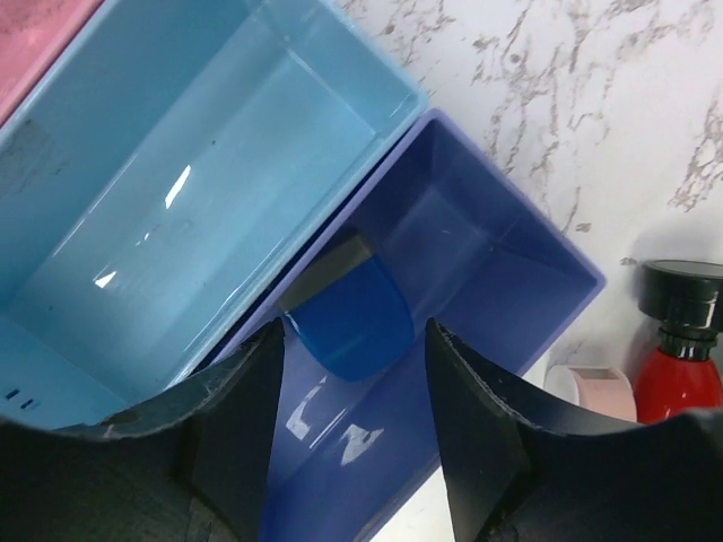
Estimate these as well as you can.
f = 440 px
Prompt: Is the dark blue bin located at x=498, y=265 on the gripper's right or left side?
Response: right

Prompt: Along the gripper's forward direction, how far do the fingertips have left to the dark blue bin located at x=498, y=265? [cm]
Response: 3.8

